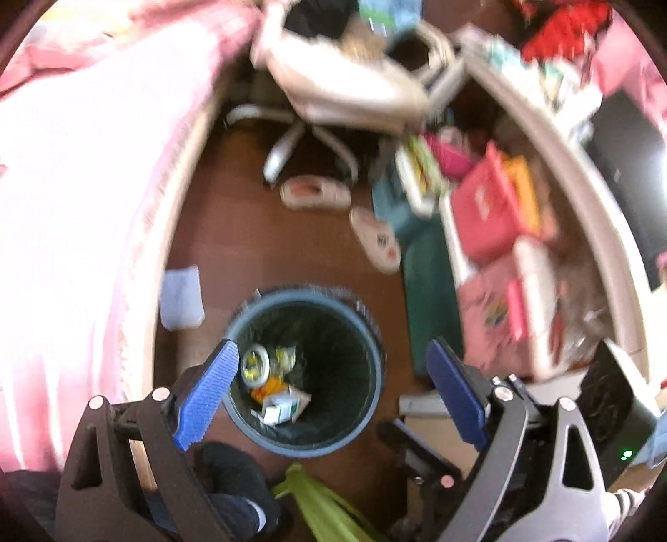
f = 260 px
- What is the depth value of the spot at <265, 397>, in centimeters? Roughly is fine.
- It's about 53 centimeters away.
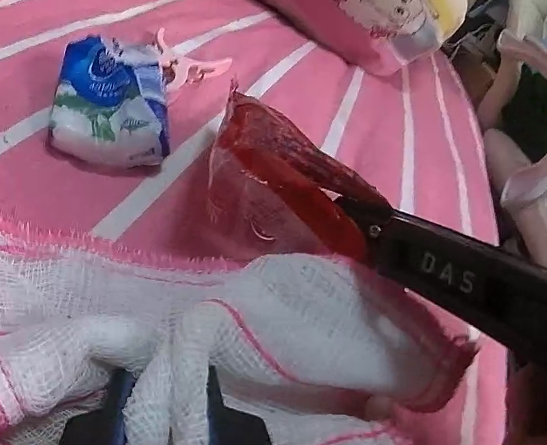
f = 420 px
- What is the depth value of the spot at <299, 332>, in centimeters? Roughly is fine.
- It's about 13 centimeters away.
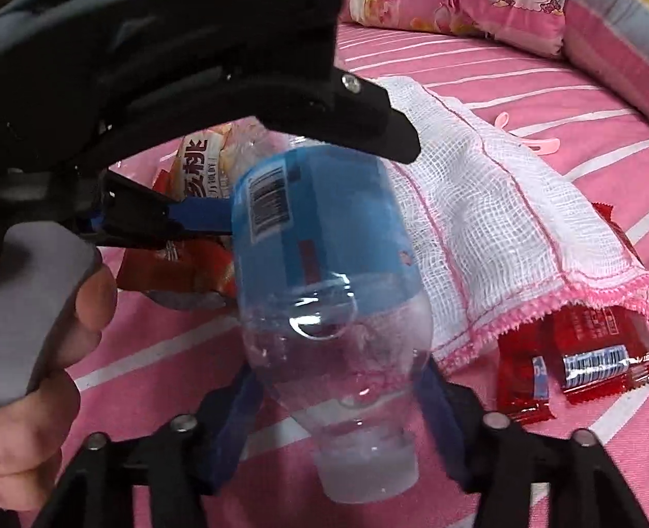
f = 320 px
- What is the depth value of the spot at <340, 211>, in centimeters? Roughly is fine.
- It's about 9 centimeters away.
